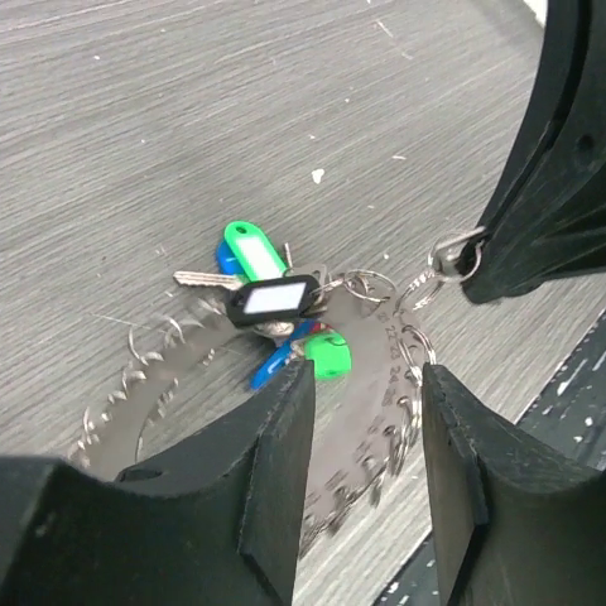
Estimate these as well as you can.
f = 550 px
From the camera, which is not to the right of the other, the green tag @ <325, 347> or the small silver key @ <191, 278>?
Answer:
the small silver key
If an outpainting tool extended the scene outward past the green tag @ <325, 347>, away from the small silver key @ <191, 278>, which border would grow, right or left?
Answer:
right
